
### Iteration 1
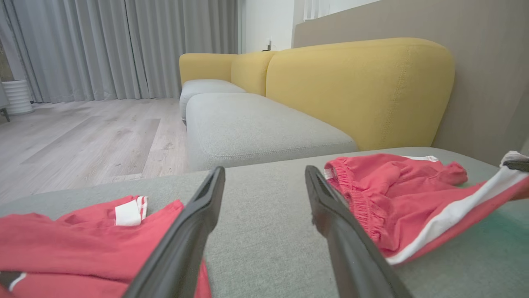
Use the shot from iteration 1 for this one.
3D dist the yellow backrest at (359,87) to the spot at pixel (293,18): 1285 millimeters
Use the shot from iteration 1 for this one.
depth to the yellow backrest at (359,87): 744 millimeters

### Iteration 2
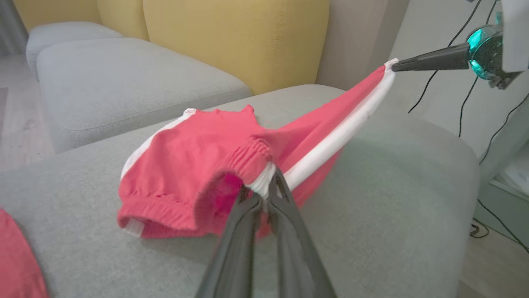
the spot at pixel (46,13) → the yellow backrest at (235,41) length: 2355 millimeters
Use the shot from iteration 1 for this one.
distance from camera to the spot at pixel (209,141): 618 millimeters
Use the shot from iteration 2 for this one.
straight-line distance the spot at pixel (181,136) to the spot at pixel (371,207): 284 millimeters
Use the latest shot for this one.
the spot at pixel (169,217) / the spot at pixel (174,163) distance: 93 millimeters
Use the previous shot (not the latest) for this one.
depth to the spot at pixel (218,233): 234 millimeters
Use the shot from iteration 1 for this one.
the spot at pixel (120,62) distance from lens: 2833 millimeters
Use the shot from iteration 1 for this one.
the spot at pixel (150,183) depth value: 339 millimeters
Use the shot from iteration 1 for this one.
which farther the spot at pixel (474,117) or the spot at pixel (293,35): the spot at pixel (293,35)
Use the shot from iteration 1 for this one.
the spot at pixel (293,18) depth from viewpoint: 1656 millimeters
